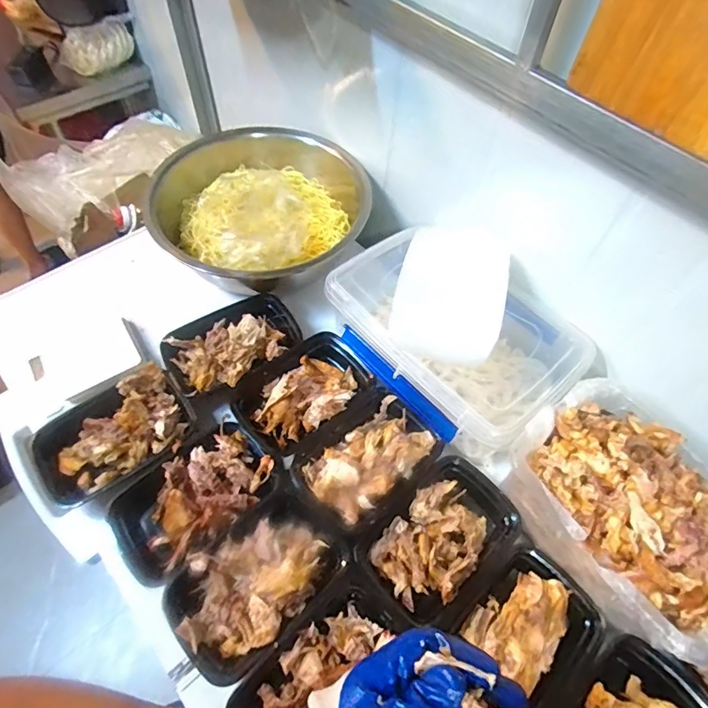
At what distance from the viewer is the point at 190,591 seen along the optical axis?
0.572m

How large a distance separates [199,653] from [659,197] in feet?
2.417

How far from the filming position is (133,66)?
1726 mm

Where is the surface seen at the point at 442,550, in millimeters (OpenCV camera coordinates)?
(114, 256, 595)

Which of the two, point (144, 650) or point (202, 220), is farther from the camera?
point (144, 650)

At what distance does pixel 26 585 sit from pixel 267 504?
1349 millimetres

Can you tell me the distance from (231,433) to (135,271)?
19.40 inches

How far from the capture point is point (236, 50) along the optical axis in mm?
1152

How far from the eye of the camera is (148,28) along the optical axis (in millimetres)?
1597

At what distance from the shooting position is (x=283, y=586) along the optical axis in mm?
546

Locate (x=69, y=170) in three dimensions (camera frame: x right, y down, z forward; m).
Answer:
(-0.739, -0.477, 1.190)

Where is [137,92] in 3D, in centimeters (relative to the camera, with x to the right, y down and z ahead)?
(-83.9, -101.5, 177.6)

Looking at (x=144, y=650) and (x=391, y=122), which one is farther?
(x=144, y=650)

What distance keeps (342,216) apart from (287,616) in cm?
69.9

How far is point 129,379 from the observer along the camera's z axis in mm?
694

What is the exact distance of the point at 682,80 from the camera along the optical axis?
42.3 cm

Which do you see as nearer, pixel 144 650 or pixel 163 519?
pixel 163 519

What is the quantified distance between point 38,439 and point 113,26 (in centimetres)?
154.9

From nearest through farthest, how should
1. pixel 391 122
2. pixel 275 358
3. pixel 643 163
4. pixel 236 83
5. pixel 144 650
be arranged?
pixel 643 163, pixel 275 358, pixel 391 122, pixel 236 83, pixel 144 650

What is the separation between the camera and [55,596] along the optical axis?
1435 mm

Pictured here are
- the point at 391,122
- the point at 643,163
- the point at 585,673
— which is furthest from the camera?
the point at 391,122

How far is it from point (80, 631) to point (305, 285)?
134.7 centimetres

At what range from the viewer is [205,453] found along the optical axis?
2.127 feet
